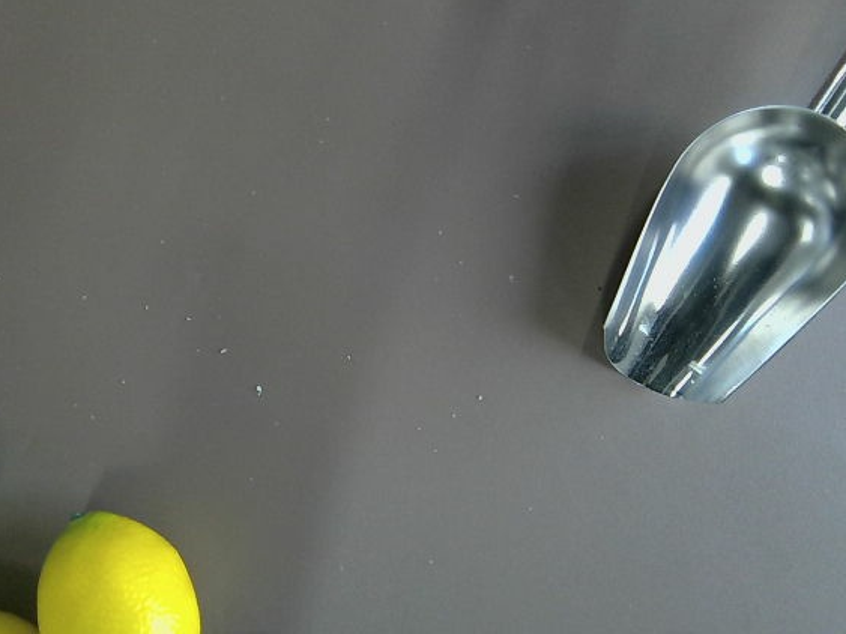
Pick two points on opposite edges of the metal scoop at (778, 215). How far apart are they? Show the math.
Physical size ≈ 9.8 cm
Edges: (699, 136), (845, 282)
Size in the image = √((845 − 699)² + (282 − 136)²) = 206 px
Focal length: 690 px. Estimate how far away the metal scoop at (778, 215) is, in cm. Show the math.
Depth = focal length × physical size ÷ size in the image = 690 × 9.8 ÷ 206 = 32.8 cm
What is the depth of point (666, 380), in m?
0.34
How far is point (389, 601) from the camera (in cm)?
35.8
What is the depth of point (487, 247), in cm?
36.1
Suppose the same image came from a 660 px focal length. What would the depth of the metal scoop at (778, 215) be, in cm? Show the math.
Depth = focal length × physical size ÷ size in the image = 660 × 9.8 ÷ 206 = 31.4 cm
